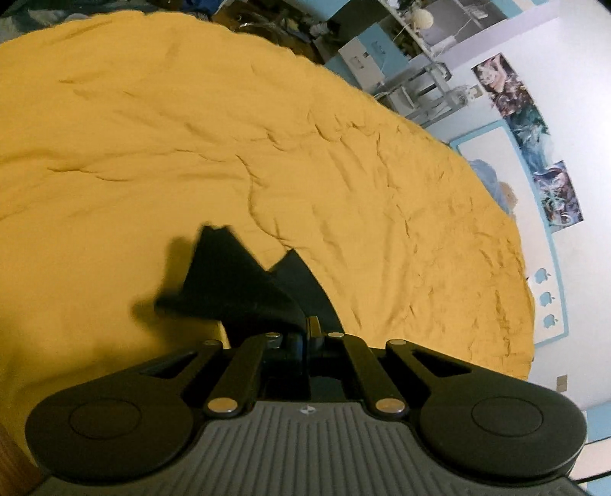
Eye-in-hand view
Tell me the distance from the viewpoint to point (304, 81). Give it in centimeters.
40.6 centimeters
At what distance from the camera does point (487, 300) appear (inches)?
41.7 inches
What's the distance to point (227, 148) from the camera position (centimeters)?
29.8 centimeters
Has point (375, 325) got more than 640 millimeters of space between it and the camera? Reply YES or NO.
NO
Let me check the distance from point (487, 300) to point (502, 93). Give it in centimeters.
145.8 centimeters
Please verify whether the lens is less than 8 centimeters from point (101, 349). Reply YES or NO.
NO
